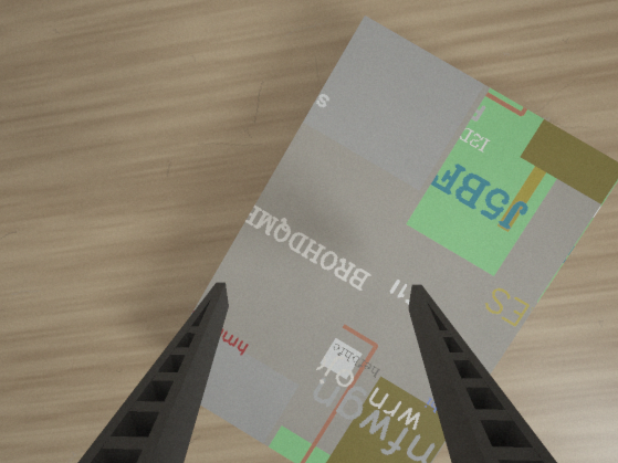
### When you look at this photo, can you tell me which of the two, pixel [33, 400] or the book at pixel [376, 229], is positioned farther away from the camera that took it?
Pixel [33, 400].

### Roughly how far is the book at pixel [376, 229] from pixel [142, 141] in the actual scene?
Approximately 11.7 cm.

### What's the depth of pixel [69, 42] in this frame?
Approximately 17.2 cm.

